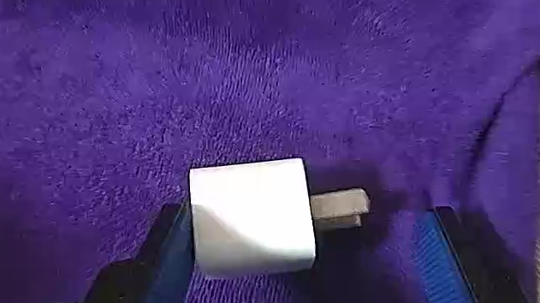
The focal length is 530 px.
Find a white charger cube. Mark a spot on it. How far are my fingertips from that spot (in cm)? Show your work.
Where the fingertips would meet: at (312, 228), depth ≈ 12.9 cm
White charger cube: at (252, 213), depth ≈ 12.2 cm
Ahead = object depth - fingertip depth = 12.2 - 12.9 = -0.7 cm
Right of the fingertips ≈ -1.4 cm
Down from the fingertips ≈ -0.6 cm
Straight-line distance = √(ahead² + right² + down²) = √((-0.7)² + (-1.4)² + (-0.6)²) = 1.7 cm
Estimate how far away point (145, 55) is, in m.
0.175
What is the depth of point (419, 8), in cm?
14.9
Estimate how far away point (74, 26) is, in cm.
18.0
